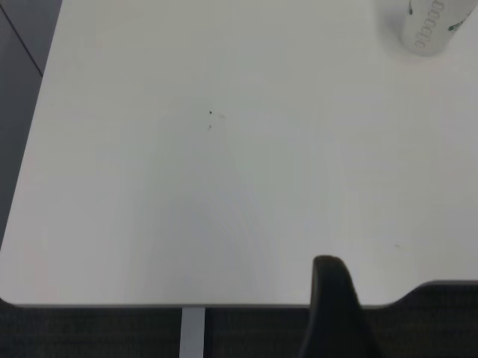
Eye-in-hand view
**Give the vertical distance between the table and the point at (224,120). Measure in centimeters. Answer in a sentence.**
Relative to the table, the height of the point at (224,120) is 0.0 centimetres.

